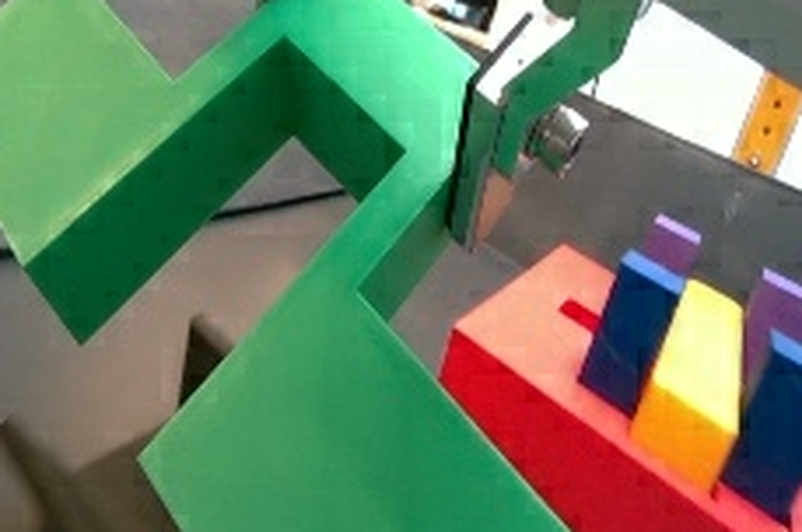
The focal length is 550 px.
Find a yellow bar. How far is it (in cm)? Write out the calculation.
Location: (688, 414)
Endpoints: (657, 368), (738, 401)
Apparent size = sqrt((738 - 657)**2 + (401 - 368)**2) = 87 px
Real size ~ 4.1 cm
Depth = focal length * real size / apparent size = 550 * 4.1 / 87 = 25.9 cm
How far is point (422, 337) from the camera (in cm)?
40.7
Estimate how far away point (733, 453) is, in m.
0.261
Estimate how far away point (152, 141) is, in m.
0.122
